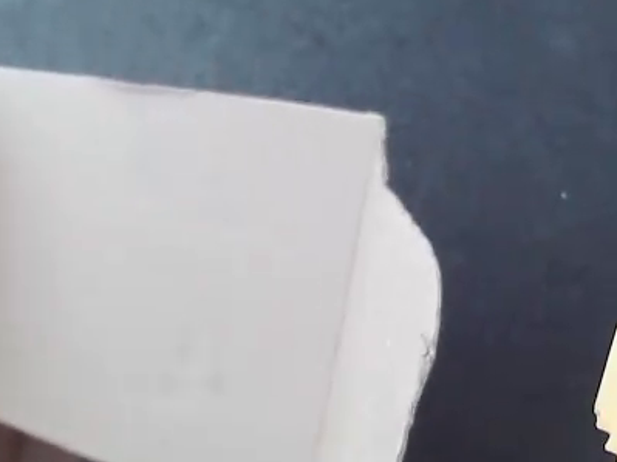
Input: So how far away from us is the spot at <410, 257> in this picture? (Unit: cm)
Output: 18.2
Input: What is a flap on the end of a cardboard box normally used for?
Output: Closing the box
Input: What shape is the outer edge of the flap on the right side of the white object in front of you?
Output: The flap's outer edge is curved, bulging outwards in a rounded shape.
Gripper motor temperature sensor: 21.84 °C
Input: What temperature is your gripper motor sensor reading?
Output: Your gripper motor temperature sensor reads 21.84 °C.
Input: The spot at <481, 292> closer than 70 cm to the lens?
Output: yep
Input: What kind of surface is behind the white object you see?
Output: The white object is in front of a dark, bluish-grey surface.
